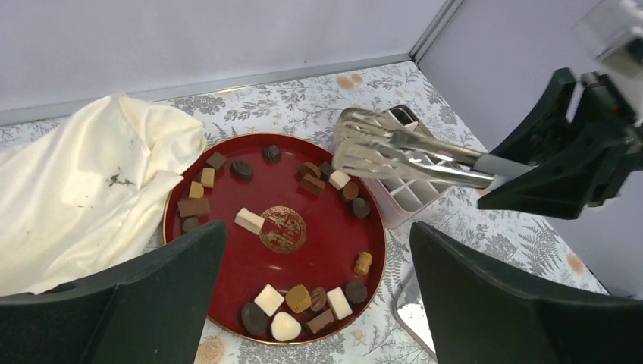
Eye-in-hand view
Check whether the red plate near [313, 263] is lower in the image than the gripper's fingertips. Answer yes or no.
yes
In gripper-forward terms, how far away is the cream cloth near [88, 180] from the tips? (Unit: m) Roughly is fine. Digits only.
0.16
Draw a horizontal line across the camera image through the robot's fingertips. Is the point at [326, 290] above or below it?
below
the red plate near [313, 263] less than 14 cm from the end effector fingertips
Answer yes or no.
no
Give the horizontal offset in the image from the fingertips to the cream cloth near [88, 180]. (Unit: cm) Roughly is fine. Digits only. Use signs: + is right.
-26
